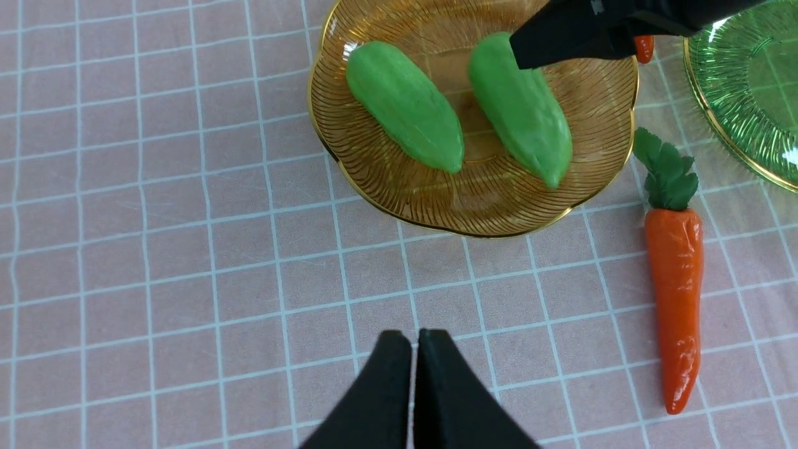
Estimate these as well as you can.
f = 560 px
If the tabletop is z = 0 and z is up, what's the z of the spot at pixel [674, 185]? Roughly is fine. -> Around 0.03 m
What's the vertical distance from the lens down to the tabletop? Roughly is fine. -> Around 0.41 m
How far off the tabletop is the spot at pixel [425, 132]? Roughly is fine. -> Around 0.05 m
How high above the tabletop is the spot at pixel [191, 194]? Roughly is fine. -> Around 0.00 m
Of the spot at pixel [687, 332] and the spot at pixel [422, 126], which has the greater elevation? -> The spot at pixel [422, 126]
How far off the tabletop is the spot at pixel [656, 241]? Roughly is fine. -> Around 0.02 m
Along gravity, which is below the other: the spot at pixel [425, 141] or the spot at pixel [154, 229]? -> The spot at pixel [154, 229]
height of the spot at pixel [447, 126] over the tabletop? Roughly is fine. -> Around 0.05 m
